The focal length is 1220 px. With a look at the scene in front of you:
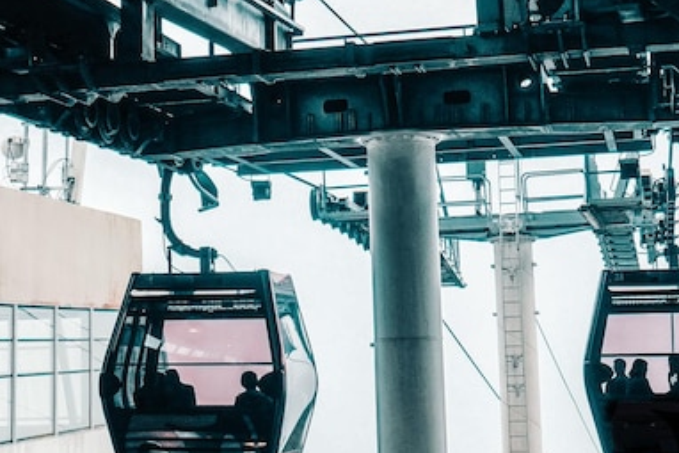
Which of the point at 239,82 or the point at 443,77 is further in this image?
the point at 443,77

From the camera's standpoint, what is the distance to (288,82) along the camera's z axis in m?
10.3

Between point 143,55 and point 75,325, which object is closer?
point 143,55

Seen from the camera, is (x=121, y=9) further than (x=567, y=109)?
No

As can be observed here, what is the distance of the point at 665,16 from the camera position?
7433mm

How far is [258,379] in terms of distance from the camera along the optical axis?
8911mm

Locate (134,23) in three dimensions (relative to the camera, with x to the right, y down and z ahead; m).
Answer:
(-1.21, -1.19, 7.19)

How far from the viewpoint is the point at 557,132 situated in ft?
32.6

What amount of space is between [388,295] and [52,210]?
11111 mm

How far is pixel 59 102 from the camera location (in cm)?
815

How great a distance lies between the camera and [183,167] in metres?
10.9

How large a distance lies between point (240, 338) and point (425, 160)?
2659 millimetres

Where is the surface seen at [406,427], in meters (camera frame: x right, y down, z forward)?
(0.57, 1.72, 10.52)

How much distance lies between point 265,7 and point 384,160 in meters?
2.90

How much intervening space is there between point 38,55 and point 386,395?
439 centimetres

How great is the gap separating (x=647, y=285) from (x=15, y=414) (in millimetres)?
12198

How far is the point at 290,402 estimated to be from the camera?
8895 millimetres

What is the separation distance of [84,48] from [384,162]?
3555 mm

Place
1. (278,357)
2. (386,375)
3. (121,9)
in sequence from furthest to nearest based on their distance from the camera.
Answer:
(386,375), (278,357), (121,9)

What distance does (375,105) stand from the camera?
10.3m

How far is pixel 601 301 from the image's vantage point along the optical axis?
9521 mm

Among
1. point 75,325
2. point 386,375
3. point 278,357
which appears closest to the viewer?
point 278,357

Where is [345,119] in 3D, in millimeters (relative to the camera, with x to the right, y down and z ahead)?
(53, -902, 10331)
